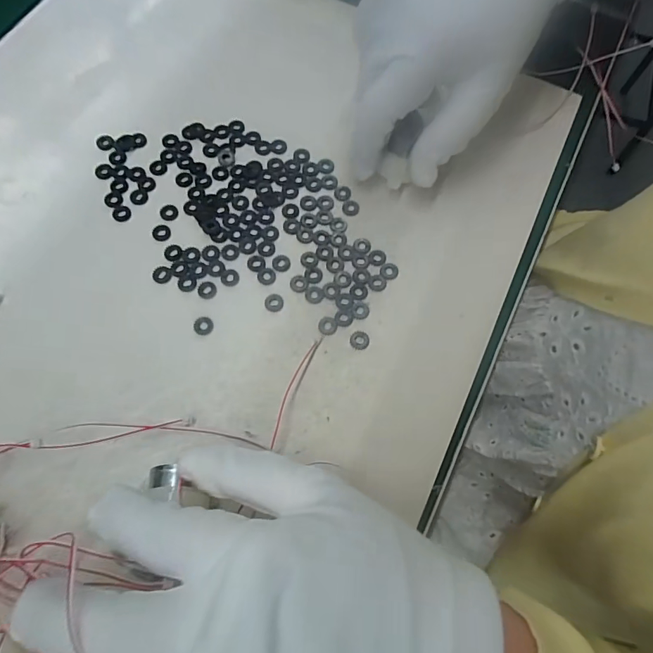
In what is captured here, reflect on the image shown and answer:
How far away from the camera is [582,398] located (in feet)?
0.817

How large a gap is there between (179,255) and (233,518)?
156 millimetres

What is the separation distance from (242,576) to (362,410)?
0.105 meters

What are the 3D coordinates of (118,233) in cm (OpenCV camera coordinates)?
(-12.6, -5.6, 25.8)

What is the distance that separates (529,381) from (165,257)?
0.248 meters

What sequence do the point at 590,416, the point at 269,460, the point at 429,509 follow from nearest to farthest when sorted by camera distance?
the point at 269,460
the point at 429,509
the point at 590,416

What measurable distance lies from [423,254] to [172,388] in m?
0.165

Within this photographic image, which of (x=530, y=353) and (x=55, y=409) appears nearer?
(x=55, y=409)

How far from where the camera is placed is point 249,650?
0.446 ft

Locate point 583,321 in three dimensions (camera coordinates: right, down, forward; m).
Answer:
(0.152, -0.003, 0.253)

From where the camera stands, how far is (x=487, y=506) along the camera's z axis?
0.336 meters

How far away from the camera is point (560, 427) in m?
0.260

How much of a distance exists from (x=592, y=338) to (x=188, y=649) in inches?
9.69

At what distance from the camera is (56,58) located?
30.1cm

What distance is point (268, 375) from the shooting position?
23.6 centimetres

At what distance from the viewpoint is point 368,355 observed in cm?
23.9

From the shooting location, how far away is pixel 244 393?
232 millimetres

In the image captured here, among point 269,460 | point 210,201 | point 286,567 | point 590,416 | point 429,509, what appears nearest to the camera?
point 286,567

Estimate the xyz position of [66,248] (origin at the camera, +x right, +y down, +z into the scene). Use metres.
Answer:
(-0.155, -0.046, 0.255)

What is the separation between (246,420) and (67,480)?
92 millimetres

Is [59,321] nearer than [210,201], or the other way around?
[59,321]

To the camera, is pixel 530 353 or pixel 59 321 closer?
pixel 59 321

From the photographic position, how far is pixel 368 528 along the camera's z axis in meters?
0.158
